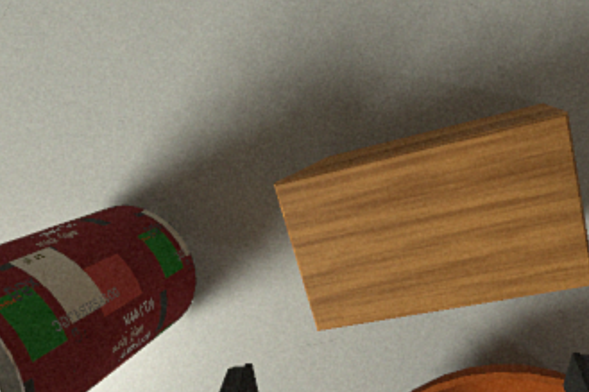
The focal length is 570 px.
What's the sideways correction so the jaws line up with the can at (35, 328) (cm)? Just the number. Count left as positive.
+11.6
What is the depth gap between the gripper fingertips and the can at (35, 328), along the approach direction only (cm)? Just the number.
4.5
